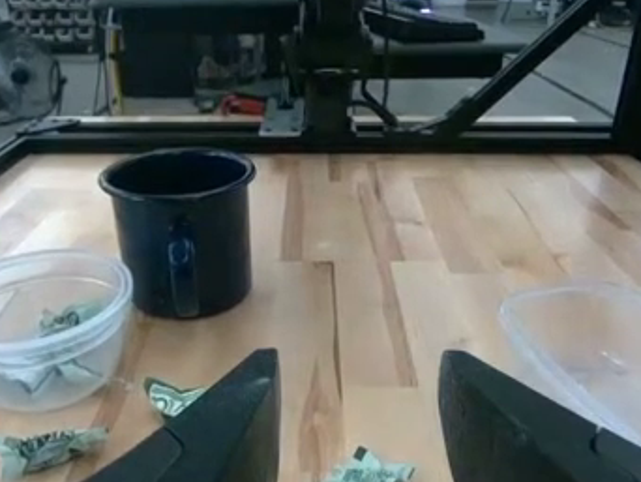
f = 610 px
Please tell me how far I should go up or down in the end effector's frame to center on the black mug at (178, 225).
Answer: 2.0 inches down
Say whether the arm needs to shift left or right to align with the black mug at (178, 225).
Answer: Left
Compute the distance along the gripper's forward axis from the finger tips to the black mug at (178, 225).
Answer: 10.9 inches
